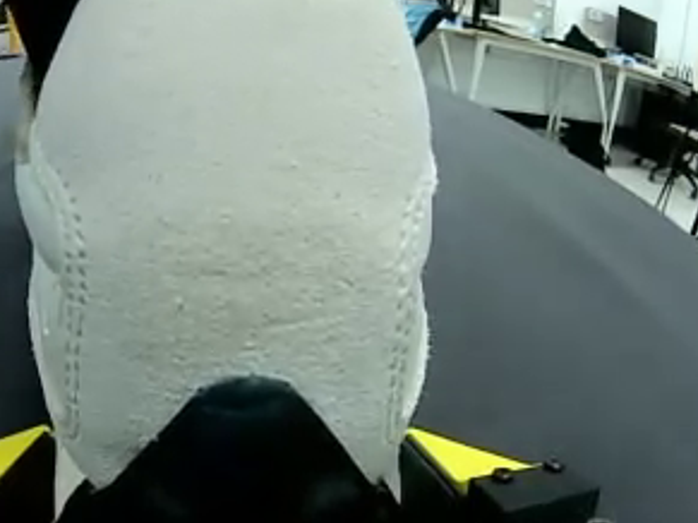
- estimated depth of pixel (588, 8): 357 centimetres
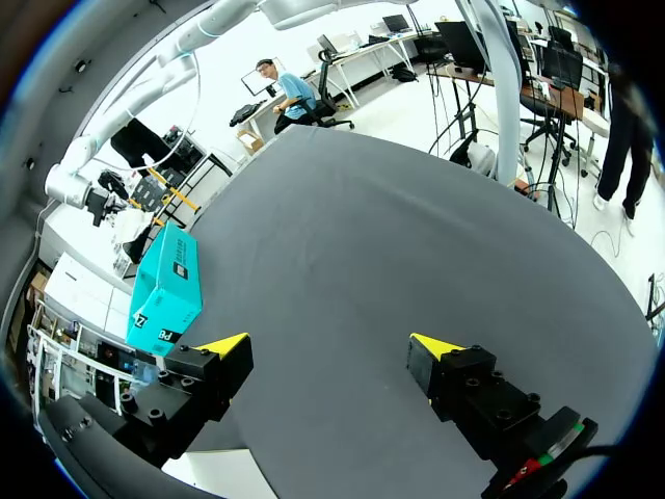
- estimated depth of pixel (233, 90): 216 centimetres
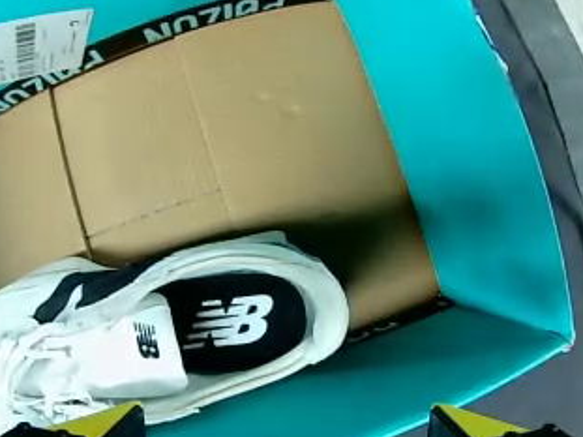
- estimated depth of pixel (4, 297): 21 centimetres
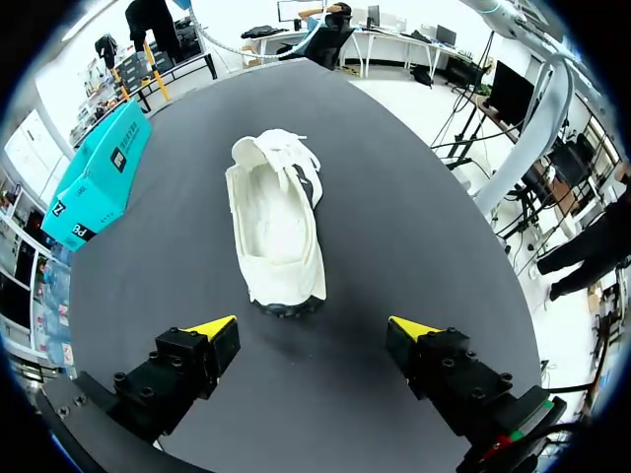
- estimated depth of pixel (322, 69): 58 centimetres
